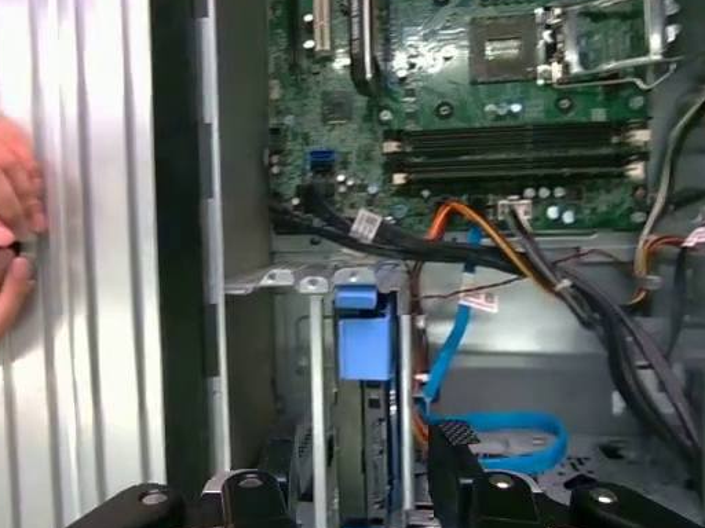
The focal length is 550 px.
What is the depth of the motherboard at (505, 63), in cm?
34.6
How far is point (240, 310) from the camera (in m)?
0.325
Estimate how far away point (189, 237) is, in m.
0.228
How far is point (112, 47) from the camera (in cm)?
42.4
